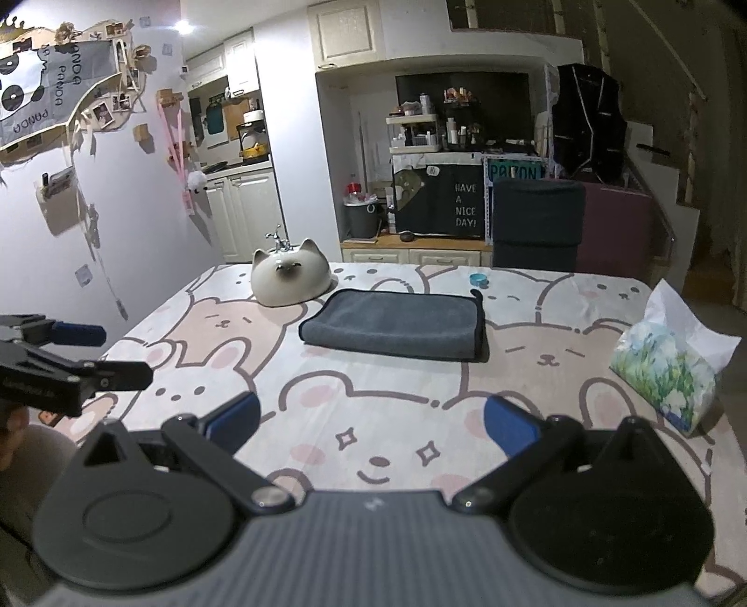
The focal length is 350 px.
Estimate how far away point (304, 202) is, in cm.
240.5
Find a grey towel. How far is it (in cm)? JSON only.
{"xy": [413, 325], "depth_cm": 58.9}
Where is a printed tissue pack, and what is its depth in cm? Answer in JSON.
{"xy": [670, 359], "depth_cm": 33.0}
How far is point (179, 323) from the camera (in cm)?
71.6
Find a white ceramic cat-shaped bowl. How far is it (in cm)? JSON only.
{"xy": [292, 277], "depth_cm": 69.8}
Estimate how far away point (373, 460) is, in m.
0.383
